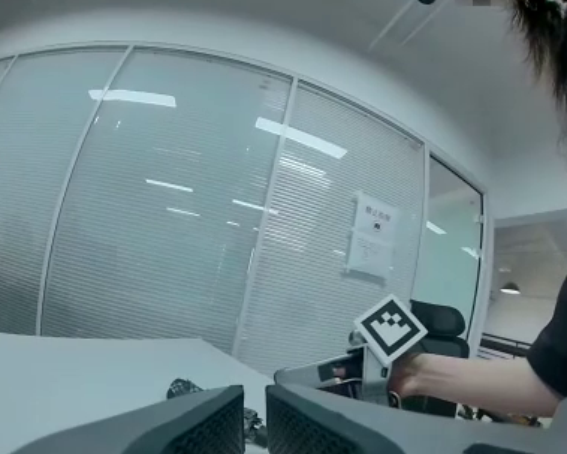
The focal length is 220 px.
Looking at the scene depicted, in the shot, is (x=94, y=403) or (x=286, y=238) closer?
(x=94, y=403)

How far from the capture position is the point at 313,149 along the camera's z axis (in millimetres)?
1323

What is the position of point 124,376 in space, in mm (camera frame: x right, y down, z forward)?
(-388, 355, 389)

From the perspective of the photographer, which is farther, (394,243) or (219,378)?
(394,243)

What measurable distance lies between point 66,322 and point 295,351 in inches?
47.69

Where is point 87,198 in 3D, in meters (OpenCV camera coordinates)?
(-0.953, -0.190, 0.894)

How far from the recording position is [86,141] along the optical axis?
0.94 m

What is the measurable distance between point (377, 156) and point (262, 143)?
757 mm

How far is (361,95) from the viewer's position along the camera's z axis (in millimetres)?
1540

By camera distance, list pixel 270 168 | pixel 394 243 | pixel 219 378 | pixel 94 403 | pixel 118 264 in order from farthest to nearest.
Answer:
pixel 394 243 > pixel 270 168 > pixel 118 264 > pixel 219 378 > pixel 94 403

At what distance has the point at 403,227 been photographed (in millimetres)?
1438

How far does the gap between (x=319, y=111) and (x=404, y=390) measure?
148.7 centimetres

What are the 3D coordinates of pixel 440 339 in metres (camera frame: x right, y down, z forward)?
(0.808, 0.514, 0.941)

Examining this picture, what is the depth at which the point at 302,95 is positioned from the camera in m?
1.39

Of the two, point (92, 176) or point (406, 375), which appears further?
point (92, 176)

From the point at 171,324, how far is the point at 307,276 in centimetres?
73.4

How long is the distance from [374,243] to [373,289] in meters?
0.28

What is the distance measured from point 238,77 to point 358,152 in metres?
0.85

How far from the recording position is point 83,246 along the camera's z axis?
84.6 cm

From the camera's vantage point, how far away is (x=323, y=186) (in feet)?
4.25

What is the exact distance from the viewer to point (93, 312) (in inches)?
31.57

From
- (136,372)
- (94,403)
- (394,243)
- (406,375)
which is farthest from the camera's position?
(394,243)

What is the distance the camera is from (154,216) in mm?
991
